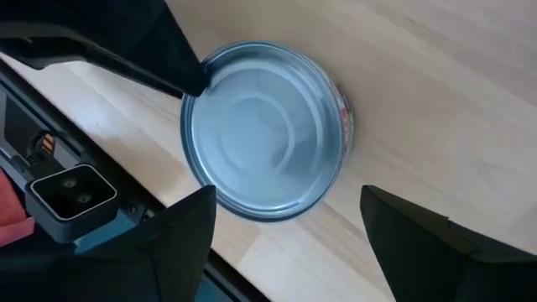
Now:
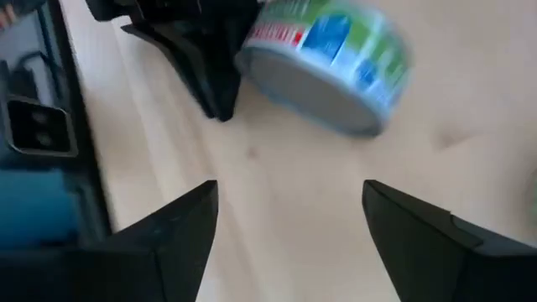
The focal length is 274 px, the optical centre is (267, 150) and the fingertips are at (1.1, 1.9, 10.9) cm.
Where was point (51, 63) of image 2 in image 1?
[56, 133]
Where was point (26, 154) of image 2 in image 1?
[80, 218]
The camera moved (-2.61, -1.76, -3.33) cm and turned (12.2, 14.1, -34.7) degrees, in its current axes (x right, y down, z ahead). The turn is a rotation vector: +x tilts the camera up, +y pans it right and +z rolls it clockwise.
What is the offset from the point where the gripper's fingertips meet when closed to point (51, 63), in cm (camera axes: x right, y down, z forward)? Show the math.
In image 1: (56, 133)
Lens distortion: small
Without the rotation = (56, 133) rotated by (-12.2, -14.1, 34.7) degrees = (-17, 28)
Parallax in x = -17 - 51 = -68 px
Pixels from centre = -17 - 267 = -284 px
Depth = (focal length · move right - pixels from centre · move ahead) / parallax = (274 · (-2.61) - (-284) · (-3.33)) / (-68) = (-715.14 - 945.72) / (-68) = -1660.86 / (-68) = 24.4 cm
Right of the camera ≈ -19.5 cm
Down from the camera ≈ -7.9 cm
Offset = (right, down, depth) - fingertips = (-19.5, -7.9, 24.4) - (1.1, 1.9, 10.9) = (-20.6, -9.8, 13.5) cm
Would the fingertips close on that exact spot? no
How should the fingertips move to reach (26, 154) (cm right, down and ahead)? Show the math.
In image 1: (80, 218)
Lens distortion: small
Without the rotation = (80, 218) rotated by (-12.2, -14.1, 34.7) degrees = (-76, 123)
Parallax in x = -76 - 26 = -102 px
Pixels from centre = -76 - 267 = -343 px
Depth = (focal length · move right - pixels from centre · move ahead) / parallax = (274 · (-2.61) - (-343) · (-3.33)) / (-102) = (-715.14 - 1142.19) / (-102) = -1857.33 / (-102) = 18.2 cm
Right of the camera ≈ -16.2 cm
Down from the camera ≈ 0.3 cm
Offset = (right, down, depth) - fingertips = (-16.2, 0.3, 18.2) - (1.1, 1.9, 10.9) = (-17.3, -1.6, 7.3) cm
Would the fingertips close on that exact spot? no
